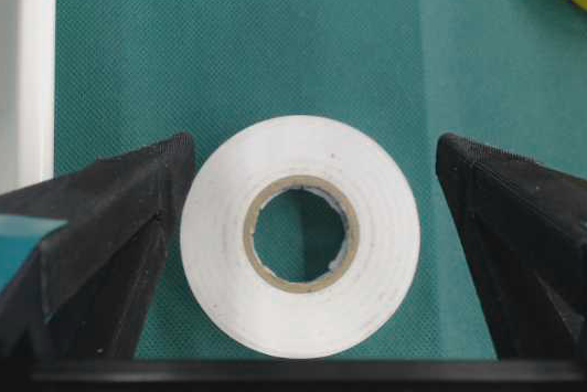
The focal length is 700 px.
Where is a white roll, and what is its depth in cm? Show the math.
Location: (320, 317)
Edges: (180, 236), (418, 236)
Size in the image = 418 − 180 = 238 px
Actual size ≈ 7.5 cm
Depth = focal length × actual size / size in the image = 700 × 7.5 / 238 = 22.1 cm
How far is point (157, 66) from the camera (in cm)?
24.6
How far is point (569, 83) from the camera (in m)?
0.26
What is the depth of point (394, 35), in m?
0.25
